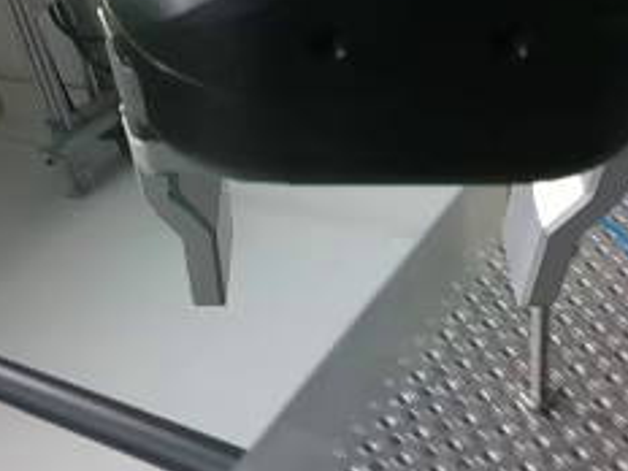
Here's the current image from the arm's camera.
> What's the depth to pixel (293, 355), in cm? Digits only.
154.6
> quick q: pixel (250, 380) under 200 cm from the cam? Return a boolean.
True
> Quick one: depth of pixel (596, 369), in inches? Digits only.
18.6
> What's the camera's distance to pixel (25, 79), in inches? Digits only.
102.5
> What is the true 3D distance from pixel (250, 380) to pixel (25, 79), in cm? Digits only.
154.8
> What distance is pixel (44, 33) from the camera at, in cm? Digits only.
208.3
